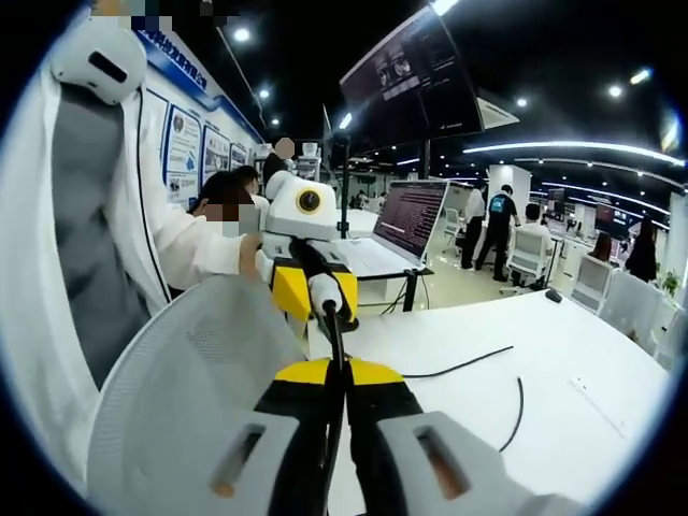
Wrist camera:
Q1. camera to the gland at x=325, y=294 distance pls
No need to be exact.
A1. 14 cm

Q2. What is the depth value of the spot at pixel x=290, y=180? No need to be exact.
A2. 23 cm

Q3. How far does the spot at pixel x=203, y=423 lie from the point of view of this shot? No need to be exact.
A3. 16 cm

